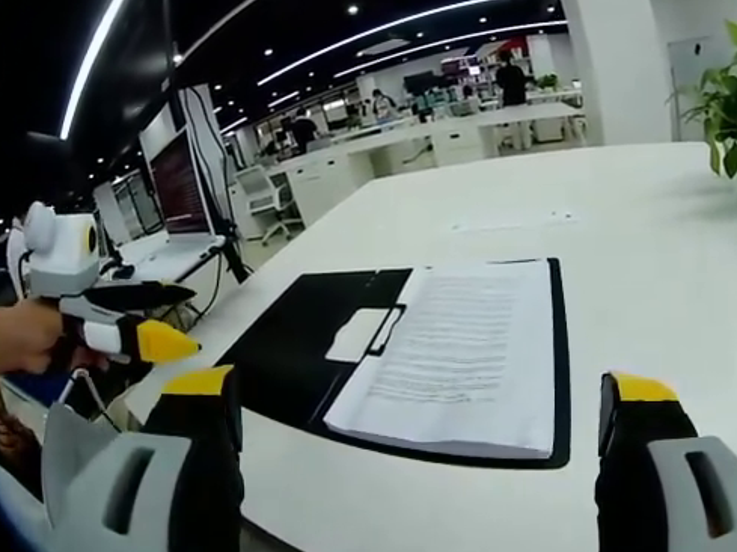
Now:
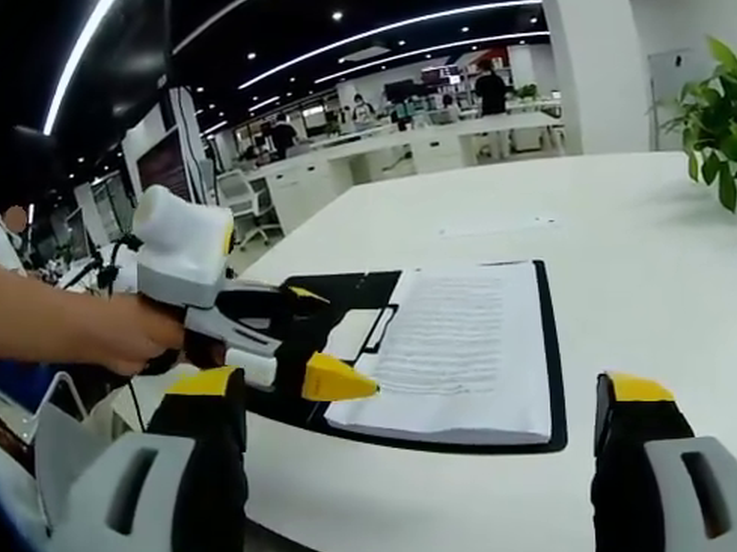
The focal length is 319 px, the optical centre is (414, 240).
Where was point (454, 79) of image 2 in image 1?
[474, 70]
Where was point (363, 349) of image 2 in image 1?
[368, 351]
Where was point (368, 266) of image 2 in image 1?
[380, 263]
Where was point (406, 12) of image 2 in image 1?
[421, 4]
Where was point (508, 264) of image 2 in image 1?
[521, 262]
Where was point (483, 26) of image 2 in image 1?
[500, 16]
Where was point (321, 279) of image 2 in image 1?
[333, 277]
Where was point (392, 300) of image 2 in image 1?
[400, 300]
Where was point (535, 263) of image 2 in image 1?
[550, 261]
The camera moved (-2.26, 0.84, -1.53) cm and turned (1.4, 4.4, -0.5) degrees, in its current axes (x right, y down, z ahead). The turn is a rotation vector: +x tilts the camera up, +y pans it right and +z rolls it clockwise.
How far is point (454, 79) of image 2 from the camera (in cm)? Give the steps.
Match in image 1: (474, 70)
Lens distortion: too large to triangulate
Depth ≈ 472.6 cm
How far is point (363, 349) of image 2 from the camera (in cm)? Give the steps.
Match in image 1: (368, 351)
Lens distortion: small
With the camera's turn undone = (368, 351) rotated by (-1.4, -4.4, 0.5) degrees = (341, 361)
Disparity in x = 341 - 363 = -22 px
Pixels from centre = 341 - 414 = -73 px
Depth = (focal length · move right - pixels from centre · move ahead) / disparity = (319 · (-2.26) - (-73) · (-1.53)) / (-22) = (-720.94 - 111.69) / (-22) = -832.63 / (-22) = 37.8 cm
